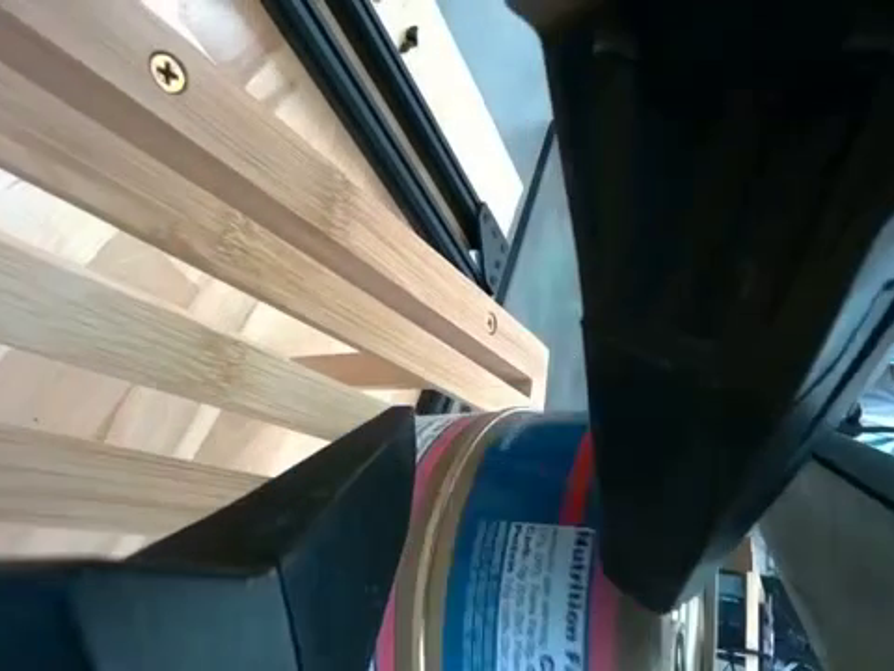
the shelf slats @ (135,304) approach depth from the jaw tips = 14 mm
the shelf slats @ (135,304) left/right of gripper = left
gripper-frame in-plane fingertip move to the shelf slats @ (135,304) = left 83 mm; up 21 mm
